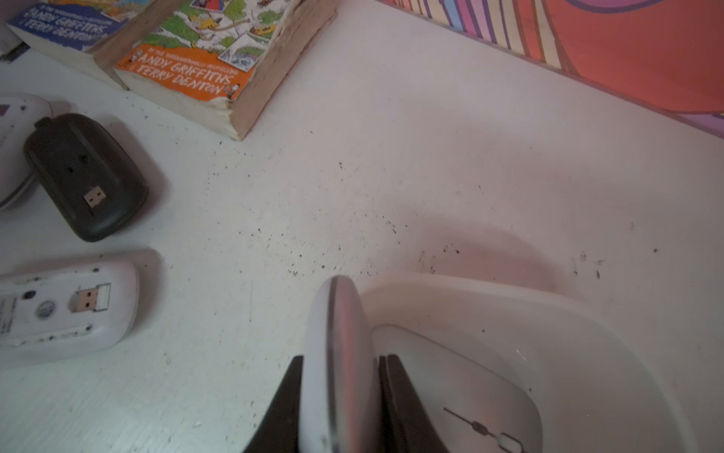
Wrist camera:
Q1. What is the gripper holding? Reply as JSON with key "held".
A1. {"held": "smooth, rounded white object"}

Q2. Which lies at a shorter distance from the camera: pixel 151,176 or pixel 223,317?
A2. It's pixel 223,317.

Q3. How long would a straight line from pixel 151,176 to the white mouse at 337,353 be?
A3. They're about 23.1 cm apart.

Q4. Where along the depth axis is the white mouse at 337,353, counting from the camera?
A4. About 6.6 cm from the camera.

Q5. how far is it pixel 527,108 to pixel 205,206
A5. Around 30.8 cm.

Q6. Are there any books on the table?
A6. Yes, at the top left.

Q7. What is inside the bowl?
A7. A white computer mouse is in the white bowl.

